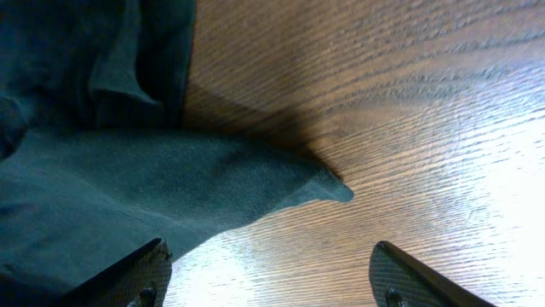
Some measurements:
Q: What's the sideways correction so the jaws line up with the cloth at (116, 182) in cm?
A: left 8.4
Q: i need the depth for the cloth
[cm] Leave out the unit.
A: 14.9
